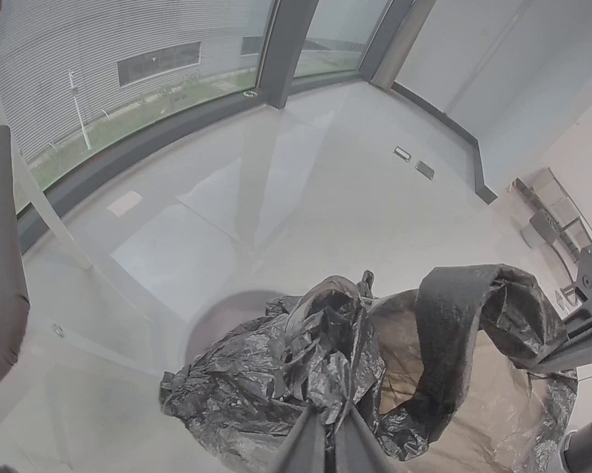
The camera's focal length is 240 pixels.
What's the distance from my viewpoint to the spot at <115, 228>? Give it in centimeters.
60.5
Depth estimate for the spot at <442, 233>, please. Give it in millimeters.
920
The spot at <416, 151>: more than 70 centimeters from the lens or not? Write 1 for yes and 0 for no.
1
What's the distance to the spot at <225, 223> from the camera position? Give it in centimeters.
68.5
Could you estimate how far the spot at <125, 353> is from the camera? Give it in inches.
16.3
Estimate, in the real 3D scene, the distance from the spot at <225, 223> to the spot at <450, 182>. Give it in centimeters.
131.3
